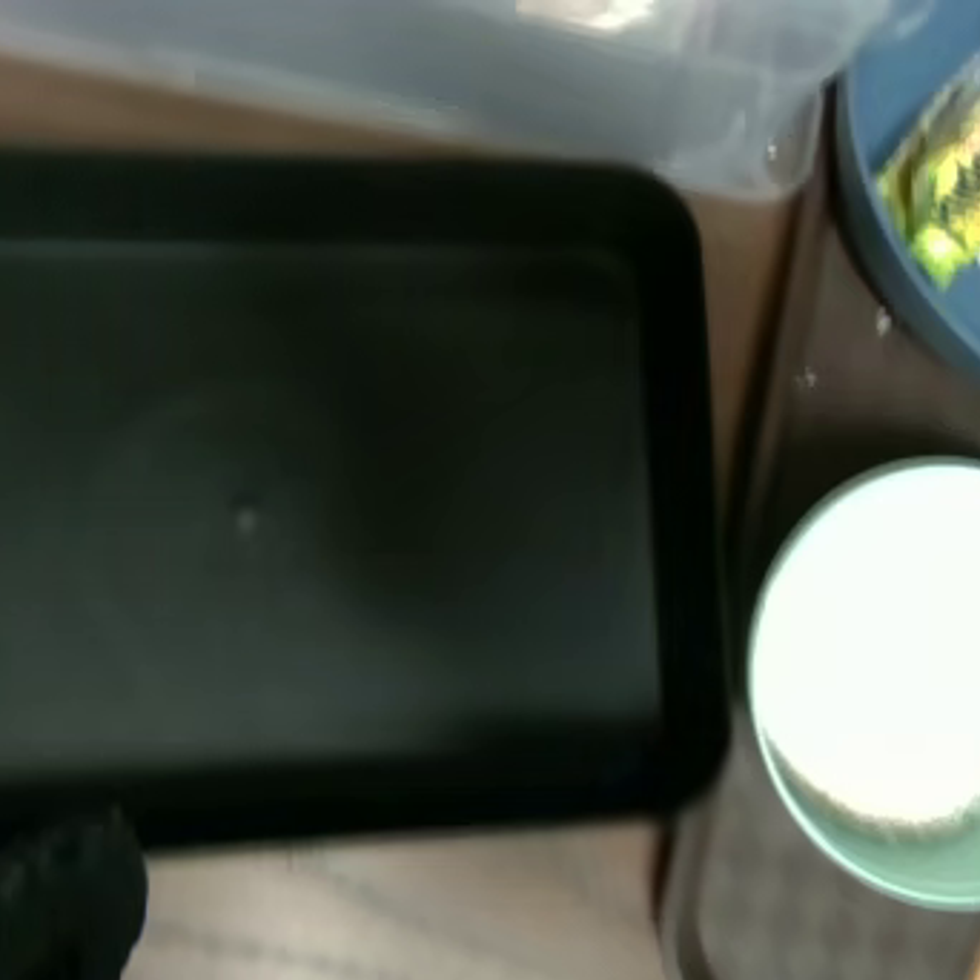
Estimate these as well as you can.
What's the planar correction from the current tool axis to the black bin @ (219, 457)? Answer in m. 0.105 m to the left; 0.035 m down
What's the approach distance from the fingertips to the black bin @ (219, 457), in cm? 19.0 cm
